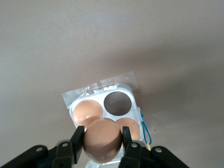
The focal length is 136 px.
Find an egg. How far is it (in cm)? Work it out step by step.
Position in the image: (102, 139)
Opposite edges: (92, 160), (112, 120)
Apparent size = √((112 - 92)² + (160 - 120)²) = 45 px
Physical size ≈ 4.6 cm
Depth = focal length · physical size / apparent size = 136 · 4.6 / 45 = 13.9 cm
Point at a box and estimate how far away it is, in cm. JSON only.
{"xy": [105, 101], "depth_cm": 20.7}
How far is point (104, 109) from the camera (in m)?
0.210
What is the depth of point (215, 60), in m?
0.203
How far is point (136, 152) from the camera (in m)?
0.107
